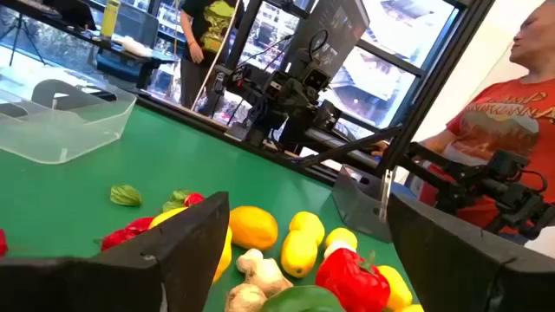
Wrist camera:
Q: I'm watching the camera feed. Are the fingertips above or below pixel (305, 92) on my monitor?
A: Below.
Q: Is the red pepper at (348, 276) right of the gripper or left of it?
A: Right.
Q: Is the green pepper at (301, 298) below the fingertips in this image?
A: Yes.
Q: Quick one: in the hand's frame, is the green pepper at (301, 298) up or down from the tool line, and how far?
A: Down: 14.2 cm.
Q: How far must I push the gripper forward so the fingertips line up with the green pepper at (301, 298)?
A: 9.1 cm.
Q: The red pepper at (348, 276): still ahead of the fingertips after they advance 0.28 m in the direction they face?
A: No.
